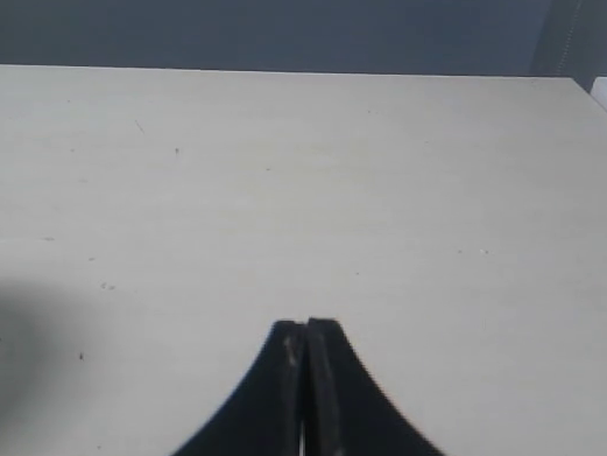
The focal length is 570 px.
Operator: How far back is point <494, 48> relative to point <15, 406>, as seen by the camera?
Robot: about 59.0cm
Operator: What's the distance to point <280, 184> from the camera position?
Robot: about 47.0cm
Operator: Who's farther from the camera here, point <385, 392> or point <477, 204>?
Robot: point <477, 204>
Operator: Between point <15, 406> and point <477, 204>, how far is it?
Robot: about 34.5cm
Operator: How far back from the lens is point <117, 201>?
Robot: about 44.4cm
